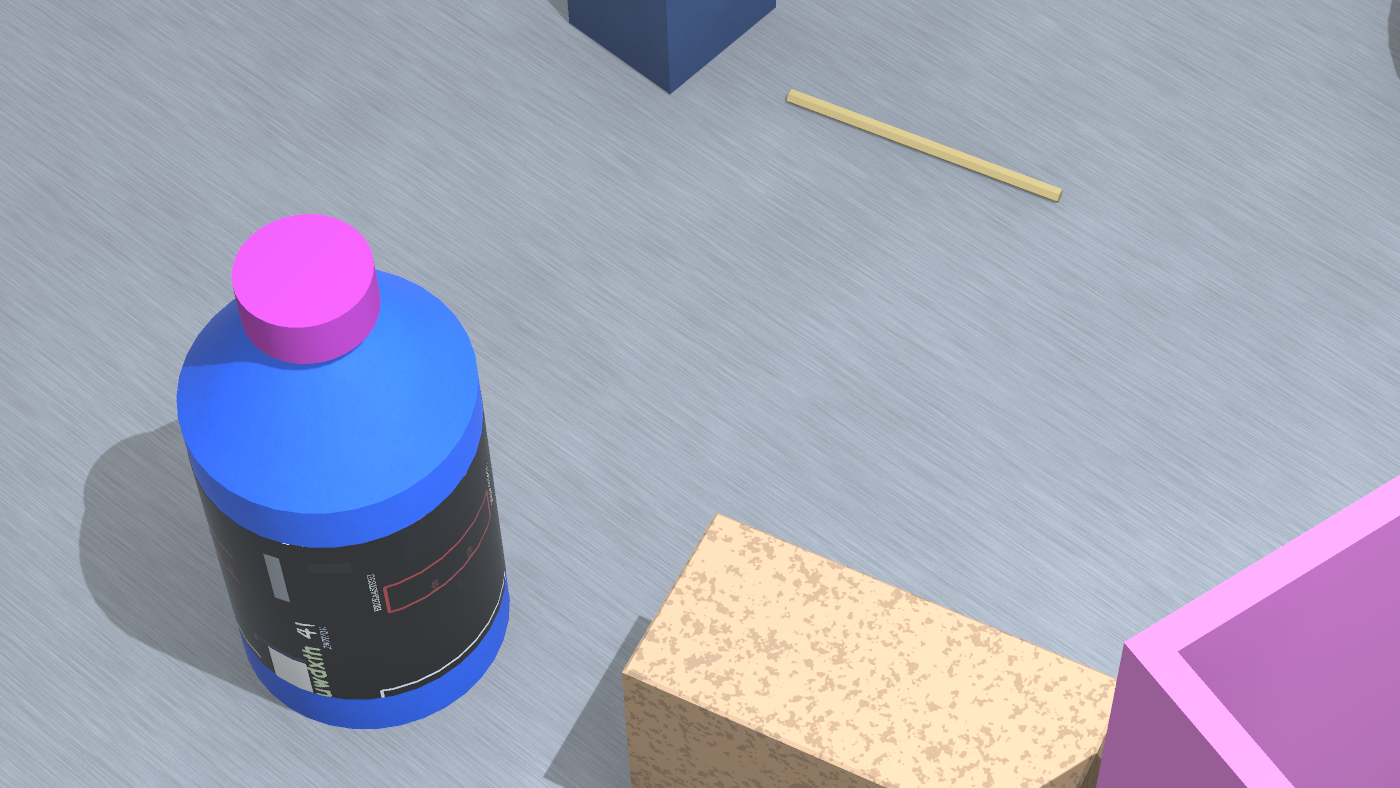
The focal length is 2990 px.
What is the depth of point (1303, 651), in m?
0.579
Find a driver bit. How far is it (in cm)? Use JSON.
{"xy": [925, 145], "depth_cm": 82.2}
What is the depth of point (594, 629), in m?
0.741
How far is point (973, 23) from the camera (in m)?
0.852
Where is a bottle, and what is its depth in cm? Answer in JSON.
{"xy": [346, 480], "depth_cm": 64.4}
